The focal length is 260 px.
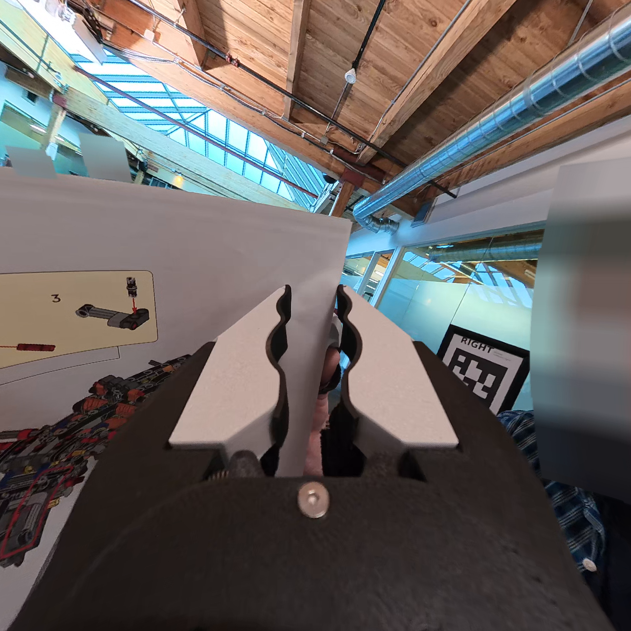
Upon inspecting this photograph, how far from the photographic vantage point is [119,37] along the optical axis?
3.37m

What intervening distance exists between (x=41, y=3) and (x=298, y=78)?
2.60 meters

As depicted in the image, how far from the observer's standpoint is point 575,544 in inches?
12.66

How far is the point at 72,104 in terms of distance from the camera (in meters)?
4.92

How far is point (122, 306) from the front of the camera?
13.0 centimetres

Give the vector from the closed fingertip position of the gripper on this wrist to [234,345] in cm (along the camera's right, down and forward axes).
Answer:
(-2.8, 2.6, -6.0)

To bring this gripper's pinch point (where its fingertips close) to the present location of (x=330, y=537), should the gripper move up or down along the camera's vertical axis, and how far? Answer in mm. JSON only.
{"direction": "down", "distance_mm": 53}

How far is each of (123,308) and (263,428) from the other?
0.11m

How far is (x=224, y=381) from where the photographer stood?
7.8cm

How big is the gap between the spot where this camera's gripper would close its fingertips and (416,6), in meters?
3.21

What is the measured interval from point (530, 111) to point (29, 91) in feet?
25.26

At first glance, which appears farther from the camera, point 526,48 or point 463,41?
point 526,48

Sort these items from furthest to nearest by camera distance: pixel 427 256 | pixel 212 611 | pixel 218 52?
pixel 427 256, pixel 218 52, pixel 212 611

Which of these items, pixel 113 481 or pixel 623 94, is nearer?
pixel 113 481

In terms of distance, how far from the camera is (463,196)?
3.40 meters

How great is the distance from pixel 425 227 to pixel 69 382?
14.731ft

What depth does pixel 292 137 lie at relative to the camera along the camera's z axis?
3.93 metres

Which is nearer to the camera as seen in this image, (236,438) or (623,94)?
(236,438)

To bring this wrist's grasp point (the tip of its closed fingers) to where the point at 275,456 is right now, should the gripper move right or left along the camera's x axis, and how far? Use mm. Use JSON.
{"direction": "left", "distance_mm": 25}

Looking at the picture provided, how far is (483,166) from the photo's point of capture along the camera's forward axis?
3.18 metres

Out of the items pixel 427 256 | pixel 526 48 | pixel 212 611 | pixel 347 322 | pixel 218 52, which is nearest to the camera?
pixel 212 611

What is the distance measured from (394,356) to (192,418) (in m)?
0.06

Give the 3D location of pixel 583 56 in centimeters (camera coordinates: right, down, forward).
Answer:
(127.1, -122.9, 125.4)

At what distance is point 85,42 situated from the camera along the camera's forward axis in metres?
3.00

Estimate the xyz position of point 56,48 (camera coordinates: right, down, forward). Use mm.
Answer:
(-4245, -4374, 4331)

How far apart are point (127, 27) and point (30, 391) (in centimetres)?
535.3

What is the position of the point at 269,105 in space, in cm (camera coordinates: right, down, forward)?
(-66.0, -300.7, 378.1)
